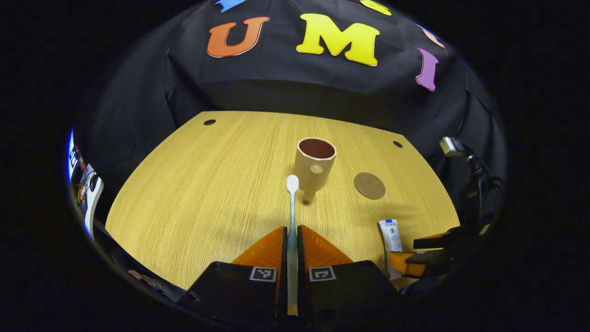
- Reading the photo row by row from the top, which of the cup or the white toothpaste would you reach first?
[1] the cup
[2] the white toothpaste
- [1]
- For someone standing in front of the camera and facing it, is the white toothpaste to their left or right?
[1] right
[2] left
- [2]
